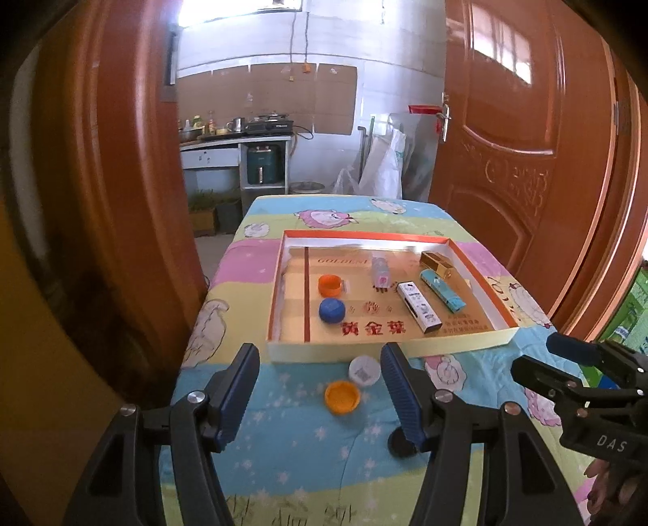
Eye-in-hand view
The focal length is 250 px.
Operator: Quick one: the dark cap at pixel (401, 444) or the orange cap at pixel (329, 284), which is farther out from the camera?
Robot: The orange cap
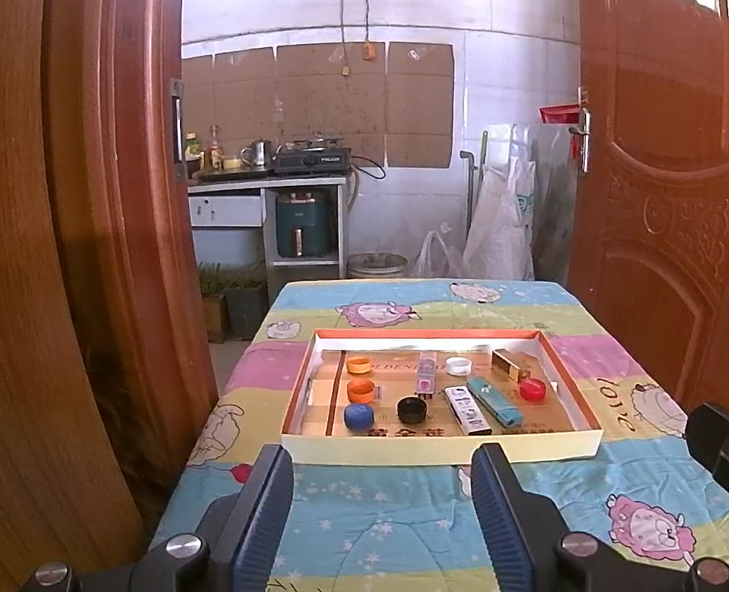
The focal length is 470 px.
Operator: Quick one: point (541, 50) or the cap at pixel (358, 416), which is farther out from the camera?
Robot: Point (541, 50)
